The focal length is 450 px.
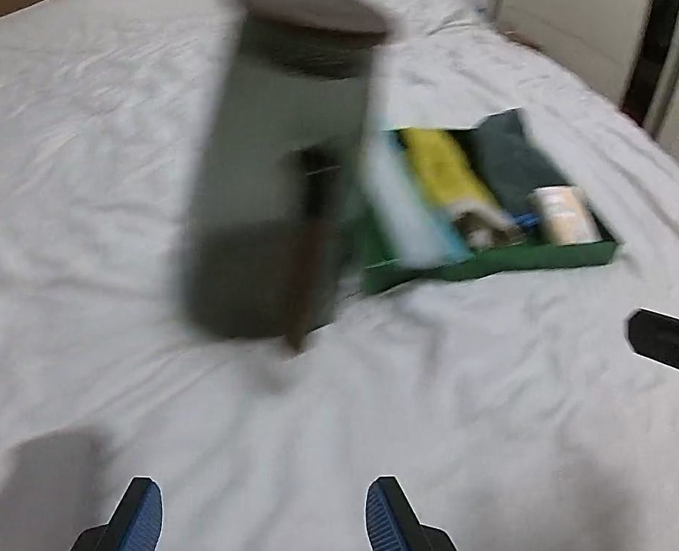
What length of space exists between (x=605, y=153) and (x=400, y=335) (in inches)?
20.87

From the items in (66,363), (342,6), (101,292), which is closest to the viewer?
(342,6)

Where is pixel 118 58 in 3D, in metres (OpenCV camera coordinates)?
(-0.407, -0.461, 0.763)

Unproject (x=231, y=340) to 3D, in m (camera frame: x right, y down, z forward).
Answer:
(-0.074, 0.044, 0.305)

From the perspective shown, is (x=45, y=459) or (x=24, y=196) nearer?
(x=45, y=459)

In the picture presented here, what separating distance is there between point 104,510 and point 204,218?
0.186 m

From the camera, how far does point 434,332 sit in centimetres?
32.7

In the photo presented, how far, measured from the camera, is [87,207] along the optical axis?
15.84 inches

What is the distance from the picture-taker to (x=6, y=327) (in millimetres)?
294

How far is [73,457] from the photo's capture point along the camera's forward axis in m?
0.230

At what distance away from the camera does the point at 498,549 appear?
22.0cm

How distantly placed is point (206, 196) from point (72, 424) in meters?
0.170

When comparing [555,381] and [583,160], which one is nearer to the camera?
[555,381]

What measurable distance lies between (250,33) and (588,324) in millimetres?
336

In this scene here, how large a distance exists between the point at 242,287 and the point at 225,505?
0.132 metres

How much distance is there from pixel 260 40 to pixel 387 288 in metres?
0.218

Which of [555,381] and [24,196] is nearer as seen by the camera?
[555,381]

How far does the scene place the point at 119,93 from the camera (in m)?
0.618

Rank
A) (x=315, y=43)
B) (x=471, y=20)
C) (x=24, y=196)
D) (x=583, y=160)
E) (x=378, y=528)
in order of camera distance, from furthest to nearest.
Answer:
(x=471, y=20) → (x=583, y=160) → (x=24, y=196) → (x=315, y=43) → (x=378, y=528)

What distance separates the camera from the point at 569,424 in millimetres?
284

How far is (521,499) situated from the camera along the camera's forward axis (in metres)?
0.243

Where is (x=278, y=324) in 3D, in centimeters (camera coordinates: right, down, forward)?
(-4.1, 3.3, 30.0)

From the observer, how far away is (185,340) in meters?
0.303
